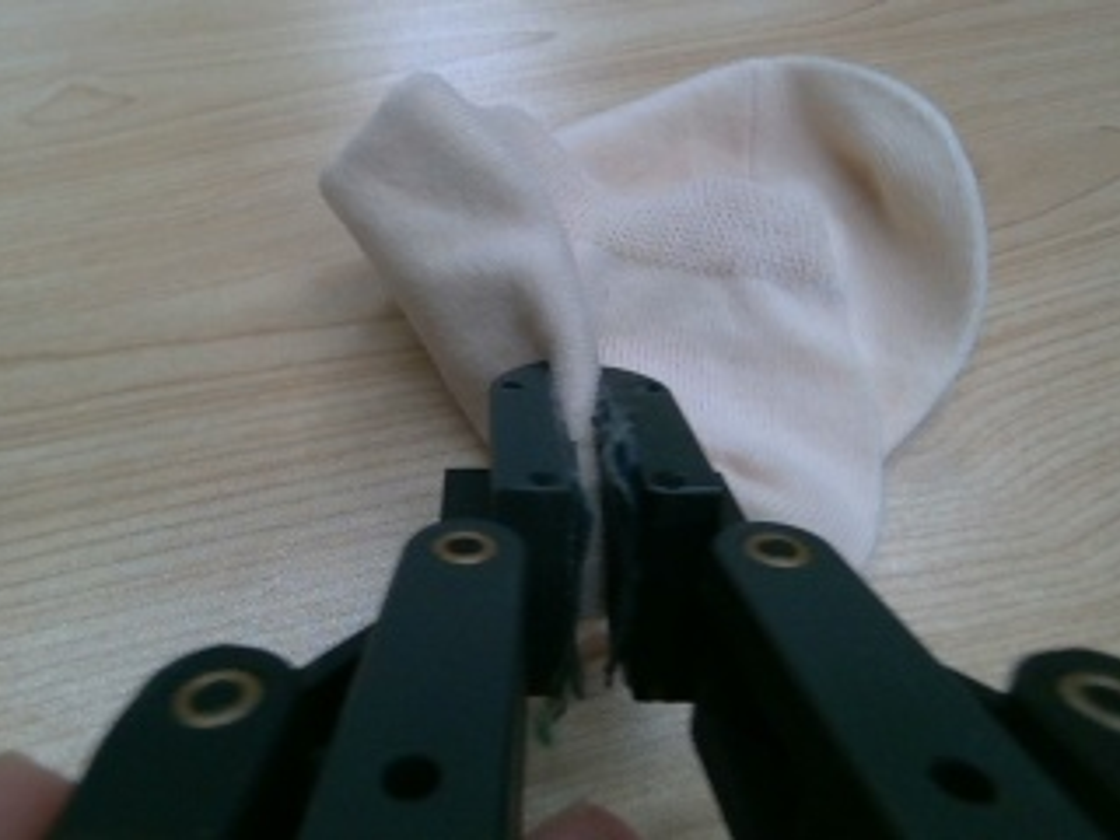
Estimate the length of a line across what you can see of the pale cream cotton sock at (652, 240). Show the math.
Real size: about 9.9 cm
Endpoints: (357, 135), (963, 352)
Size in pixels = sqrt((963 - 357)^2 + (352 - 135)^2) = 644 px
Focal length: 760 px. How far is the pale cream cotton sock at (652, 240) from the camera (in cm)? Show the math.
Depth = focal length * real size / size in pixels = 760 * 9.9 / 644 = 11.7 cm
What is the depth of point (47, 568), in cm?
10.4
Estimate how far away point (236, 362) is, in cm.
12.2
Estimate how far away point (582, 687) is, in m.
0.10
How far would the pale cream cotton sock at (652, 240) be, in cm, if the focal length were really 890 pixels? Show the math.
Depth = focal length * real size / size in pixels = 890 * 9.9 / 644 = 13.7 cm
